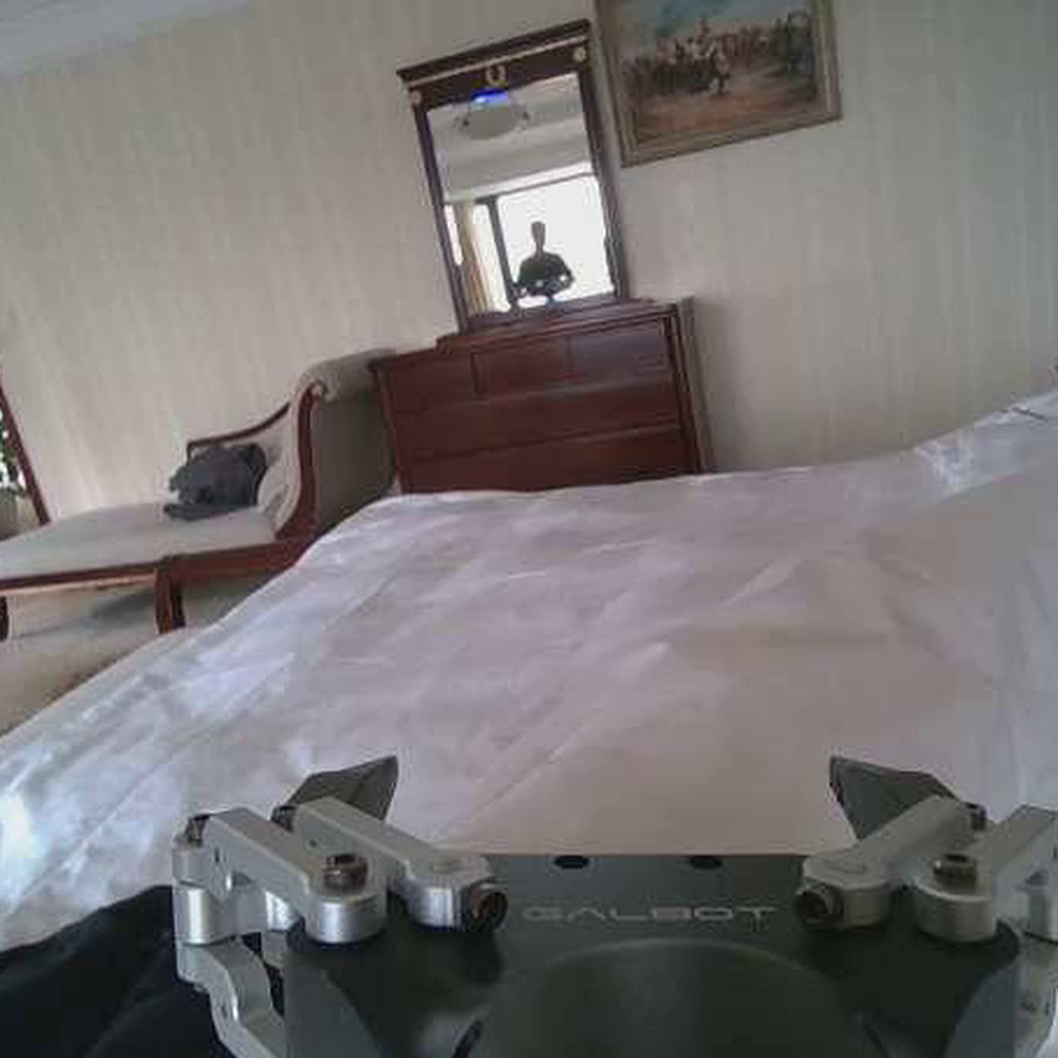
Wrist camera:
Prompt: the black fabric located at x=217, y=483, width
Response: About 36.4 cm

